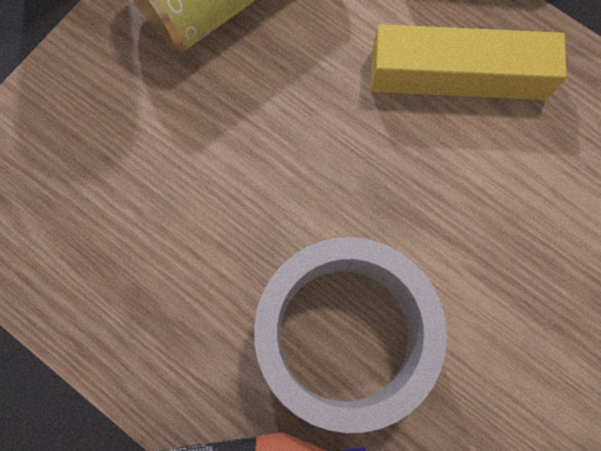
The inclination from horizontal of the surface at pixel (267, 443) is 68 deg.
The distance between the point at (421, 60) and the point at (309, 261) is 14.2 cm.
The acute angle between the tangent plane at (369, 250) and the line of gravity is 90 deg.
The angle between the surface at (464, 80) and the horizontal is 90 deg.
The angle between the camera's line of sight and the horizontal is 78 deg.
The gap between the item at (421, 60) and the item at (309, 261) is 10.7 cm.
